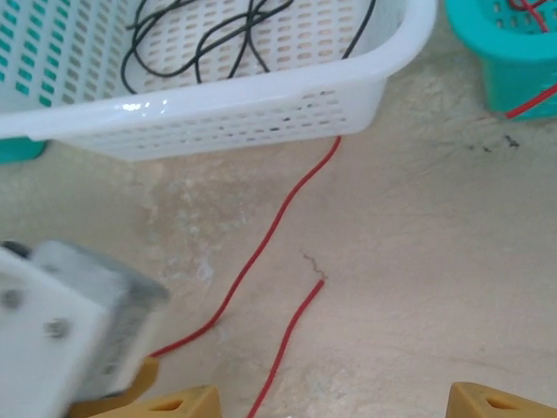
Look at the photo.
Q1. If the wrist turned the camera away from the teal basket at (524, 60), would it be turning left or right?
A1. left

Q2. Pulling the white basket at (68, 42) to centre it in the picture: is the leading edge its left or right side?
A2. right

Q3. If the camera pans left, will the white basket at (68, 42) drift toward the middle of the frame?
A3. yes

